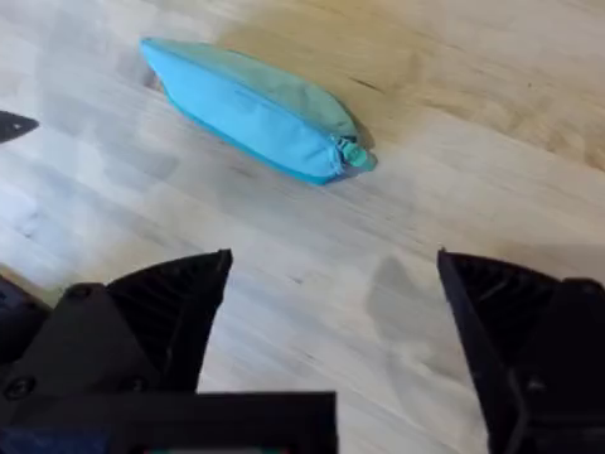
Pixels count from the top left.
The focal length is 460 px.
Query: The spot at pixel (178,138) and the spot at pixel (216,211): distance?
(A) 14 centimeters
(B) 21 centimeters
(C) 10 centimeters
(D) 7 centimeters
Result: C
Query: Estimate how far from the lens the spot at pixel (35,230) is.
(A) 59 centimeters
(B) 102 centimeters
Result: A
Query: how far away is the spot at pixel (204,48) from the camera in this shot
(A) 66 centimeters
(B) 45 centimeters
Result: B
